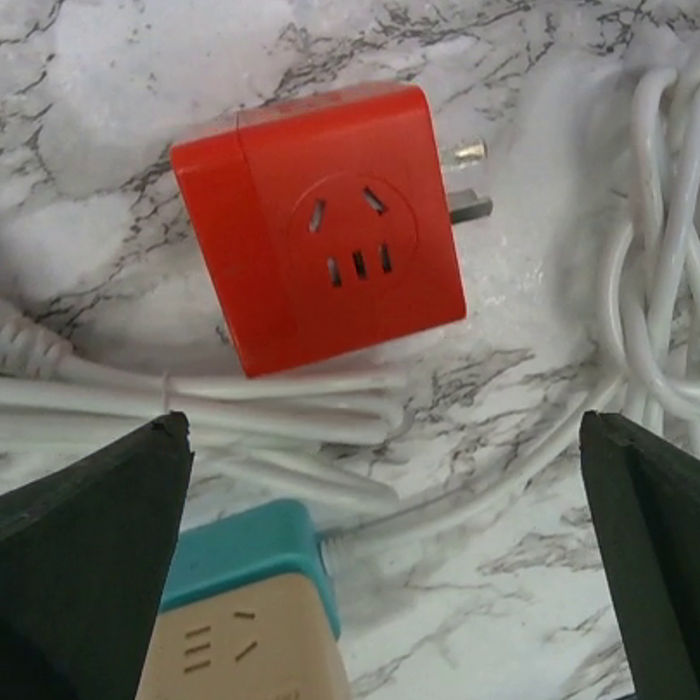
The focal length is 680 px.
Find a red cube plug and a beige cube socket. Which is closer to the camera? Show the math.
Red cube plug: pixel (317, 199), depth ≈ 15.5 cm
Beige cube socket: pixel (244, 674), depth ≈ 18.7 cm
Depths: 15.5 < 18.7
Closer: red cube plug
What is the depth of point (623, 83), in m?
0.223
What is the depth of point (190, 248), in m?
0.210
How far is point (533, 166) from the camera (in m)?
0.226
